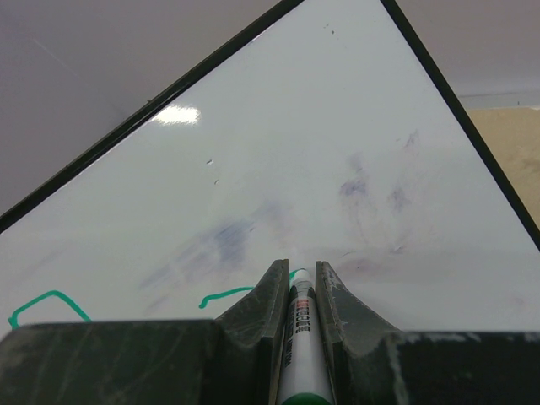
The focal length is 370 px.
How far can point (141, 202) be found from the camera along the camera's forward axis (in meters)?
0.174

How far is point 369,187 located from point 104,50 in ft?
2.037

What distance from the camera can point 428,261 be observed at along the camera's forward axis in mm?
170

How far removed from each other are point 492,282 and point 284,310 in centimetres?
12.4

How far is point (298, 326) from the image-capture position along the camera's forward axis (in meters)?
0.098

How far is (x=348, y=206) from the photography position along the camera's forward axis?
0.168 meters

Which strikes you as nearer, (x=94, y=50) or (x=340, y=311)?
(x=340, y=311)

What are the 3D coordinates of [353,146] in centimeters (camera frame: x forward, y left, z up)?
(16.5, -3.9, 2.6)

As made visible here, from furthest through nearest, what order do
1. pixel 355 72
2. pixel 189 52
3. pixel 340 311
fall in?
pixel 189 52, pixel 355 72, pixel 340 311

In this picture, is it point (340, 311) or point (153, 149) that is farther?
point (153, 149)

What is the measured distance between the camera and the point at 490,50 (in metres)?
0.344

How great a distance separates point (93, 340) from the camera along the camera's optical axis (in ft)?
0.120

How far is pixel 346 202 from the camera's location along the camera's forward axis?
0.552 ft

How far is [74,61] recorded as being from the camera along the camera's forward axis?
0.709m

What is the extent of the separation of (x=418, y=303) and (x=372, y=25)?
5.17 inches

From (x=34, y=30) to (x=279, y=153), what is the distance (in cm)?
70.1

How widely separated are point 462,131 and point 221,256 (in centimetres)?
12.6

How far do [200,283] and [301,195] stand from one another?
0.210 ft

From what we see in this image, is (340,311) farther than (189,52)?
No

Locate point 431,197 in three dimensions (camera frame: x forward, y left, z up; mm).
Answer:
(165, -76, 2)

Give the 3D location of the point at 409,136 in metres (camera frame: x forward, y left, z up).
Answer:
(0.162, -0.064, 0.030)

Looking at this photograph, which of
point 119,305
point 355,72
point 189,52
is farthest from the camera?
point 189,52

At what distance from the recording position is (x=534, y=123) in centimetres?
31.9
